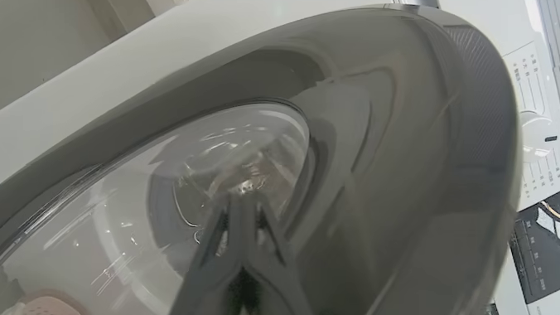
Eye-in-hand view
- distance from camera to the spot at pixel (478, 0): 436 mm
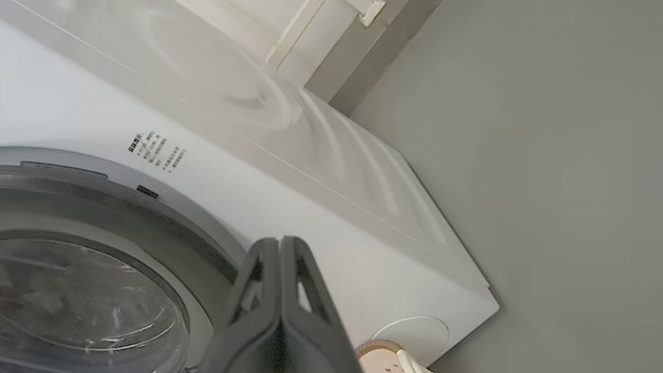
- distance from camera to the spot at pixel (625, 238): 576 mm
